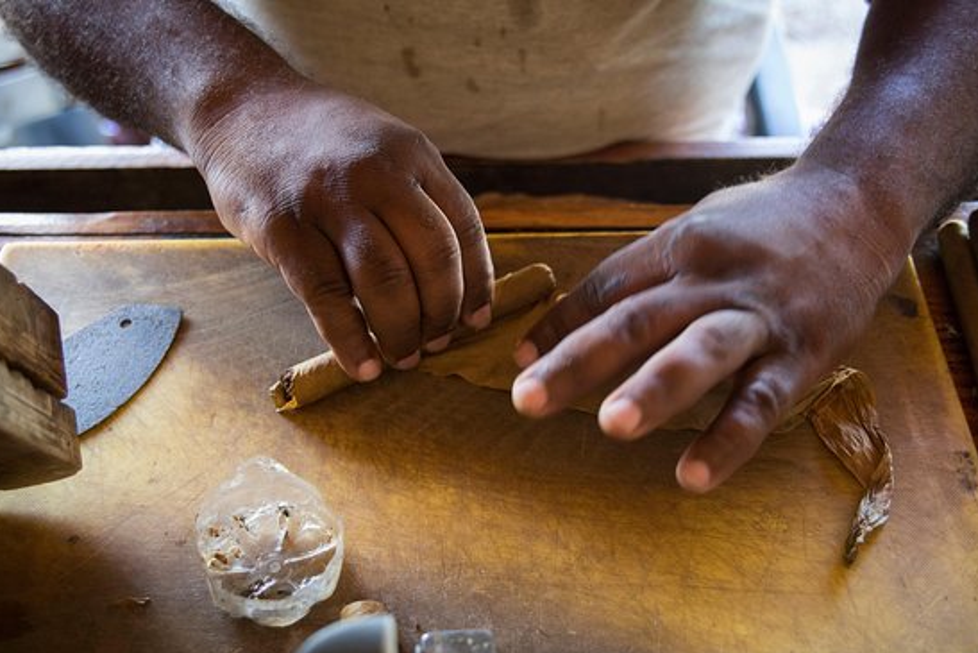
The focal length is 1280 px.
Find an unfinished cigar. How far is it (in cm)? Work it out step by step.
Pixel: (335, 378)
Edges: (274, 399), (553, 278)
Apparent span = sqrt((553 - 274)^2 + (399 - 278)^2) = 304 px
True span: about 14.4 cm
Depth = focal length * true span / apparent span = 1280 * 14.4 / 304 = 60.6 cm
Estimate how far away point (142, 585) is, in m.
0.56
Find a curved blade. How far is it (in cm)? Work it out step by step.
Pixel: (115, 358)
Edges: (72, 407), (163, 305)
Apparent span = sqrt((163 - 72)^2 + (407 - 305)^2) = 137 px
True span: about 6.6 cm
Depth = focal length * true span / apparent span = 1280 * 6.6 / 137 = 61.7 cm
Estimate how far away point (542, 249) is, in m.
0.66
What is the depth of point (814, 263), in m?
0.57
